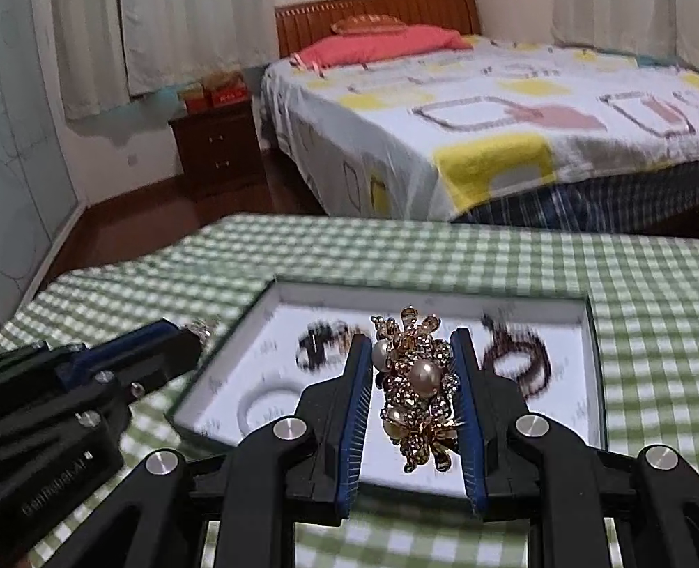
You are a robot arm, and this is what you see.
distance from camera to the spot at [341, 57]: 1.9 metres
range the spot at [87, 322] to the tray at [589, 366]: 0.6 metres
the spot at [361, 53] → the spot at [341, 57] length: 0.1 metres
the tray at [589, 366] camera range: 0.3 metres
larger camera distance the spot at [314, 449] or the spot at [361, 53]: The spot at [361, 53]
